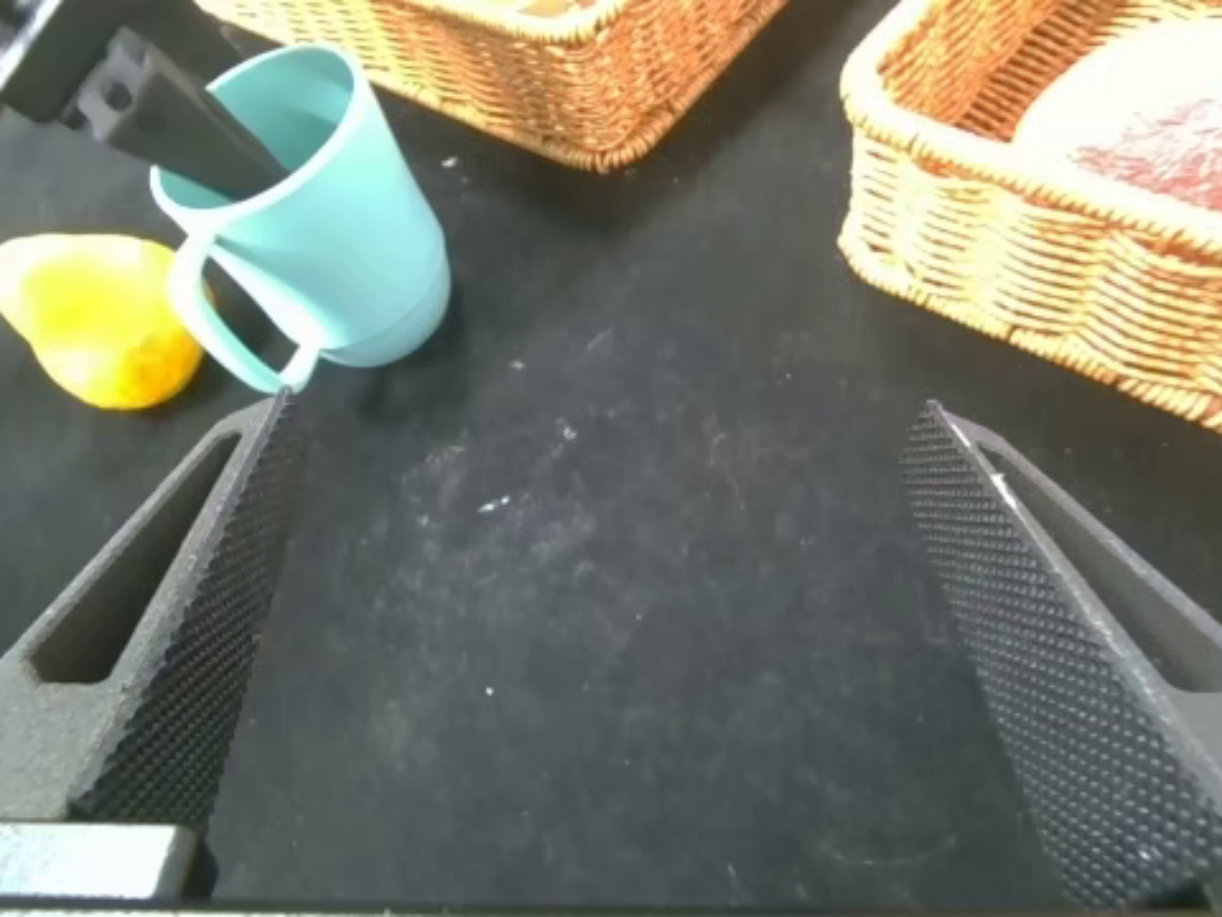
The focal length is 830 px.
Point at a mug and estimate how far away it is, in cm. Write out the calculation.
Location: (329, 243)
Edge pixels: (168, 285), (405, 168)
Span in pixels = √((405 − 168)² + (285 − 168)²) = 264 px
Physical span ≈ 8.9 cm
Distance from the camera = focal length × physical span / span in pixels = 830 × 8.9 / 264 = 28.0 cm
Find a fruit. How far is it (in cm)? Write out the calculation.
Location: (75, 284)
Edge pixels: (68, 236), (120, 409)
Span in pixels = √((120 − 68)² + (409 − 236)²) = 181 px
Physical span ≈ 7.0 cm
Distance from the camera = focal length × physical span / span in pixels = 830 × 7.0 / 181 = 32.1 cm
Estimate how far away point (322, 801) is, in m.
0.26
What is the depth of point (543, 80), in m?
0.32
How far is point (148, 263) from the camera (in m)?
0.34
